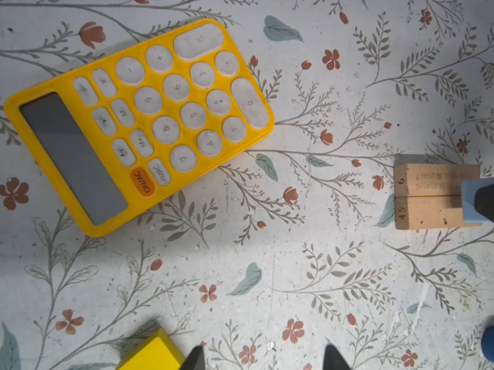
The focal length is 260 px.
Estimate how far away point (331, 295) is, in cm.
20.1
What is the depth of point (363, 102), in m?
0.22
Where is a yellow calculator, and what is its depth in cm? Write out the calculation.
Pixel: (130, 125)
Endpoints: (45, 173), (241, 55)
Apparent size = √((241 − 45)² + (173 − 55)²) = 229 px
Actual size ≈ 14.0 cm
Distance = focal length × actual size / apparent size = 260 × 14.0 / 229 = 15.9 cm
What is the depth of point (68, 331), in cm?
15.8
